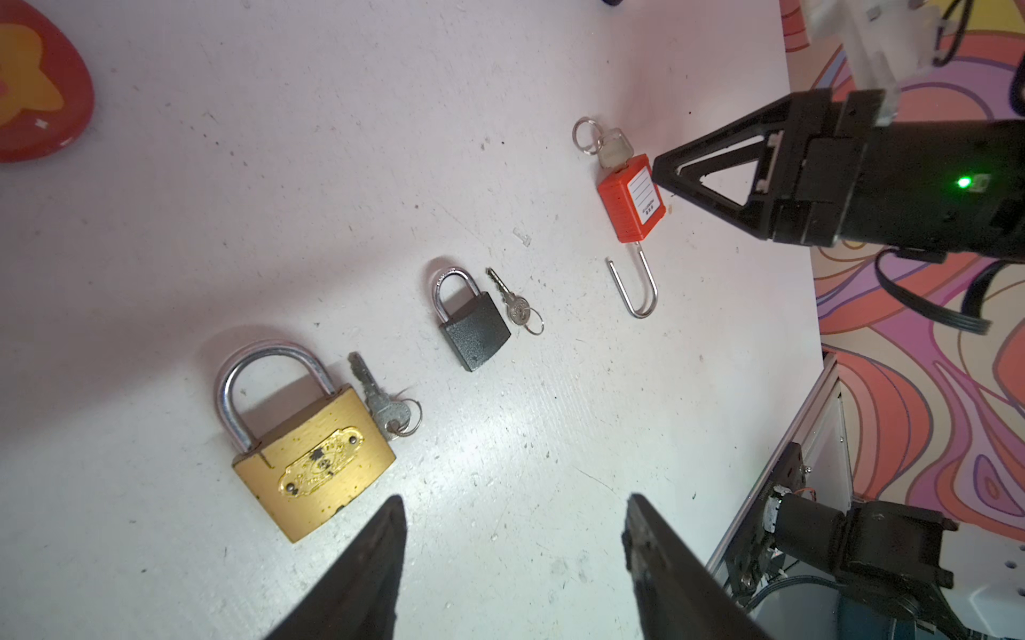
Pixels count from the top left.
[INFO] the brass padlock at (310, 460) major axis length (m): 0.072
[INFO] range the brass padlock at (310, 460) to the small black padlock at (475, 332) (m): 0.090
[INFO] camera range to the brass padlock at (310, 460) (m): 0.143
